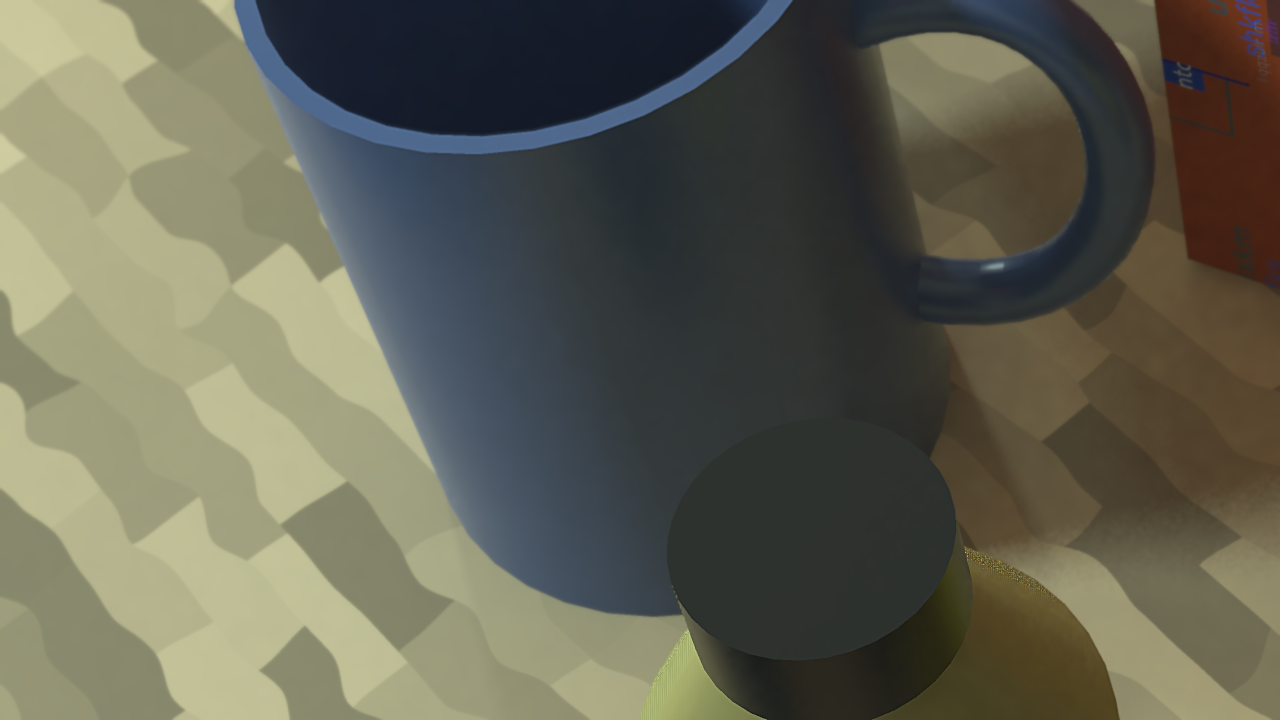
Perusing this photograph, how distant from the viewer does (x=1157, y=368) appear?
506 millimetres

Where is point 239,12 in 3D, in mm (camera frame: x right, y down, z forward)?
(-54, -47, 441)

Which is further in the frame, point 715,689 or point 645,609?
point 645,609

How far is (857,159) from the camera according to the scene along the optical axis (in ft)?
1.48

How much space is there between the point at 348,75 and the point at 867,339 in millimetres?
85

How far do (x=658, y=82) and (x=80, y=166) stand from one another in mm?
120

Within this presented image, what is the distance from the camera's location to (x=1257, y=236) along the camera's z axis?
0.50 m

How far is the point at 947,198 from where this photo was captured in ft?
1.76

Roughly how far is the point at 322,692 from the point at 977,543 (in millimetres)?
102

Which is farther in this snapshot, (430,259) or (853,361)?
(853,361)

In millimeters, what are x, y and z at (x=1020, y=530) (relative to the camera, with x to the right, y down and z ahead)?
(57, 26, 493)

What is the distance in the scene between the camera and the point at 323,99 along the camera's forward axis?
427 mm

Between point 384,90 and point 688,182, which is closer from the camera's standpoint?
point 688,182

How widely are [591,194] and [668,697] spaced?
0.08 meters

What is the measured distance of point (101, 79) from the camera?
0.59m

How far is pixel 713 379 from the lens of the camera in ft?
1.49

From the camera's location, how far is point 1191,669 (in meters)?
0.47

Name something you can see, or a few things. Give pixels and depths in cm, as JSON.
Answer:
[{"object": "mug", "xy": [659, 238], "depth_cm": 43.1}]
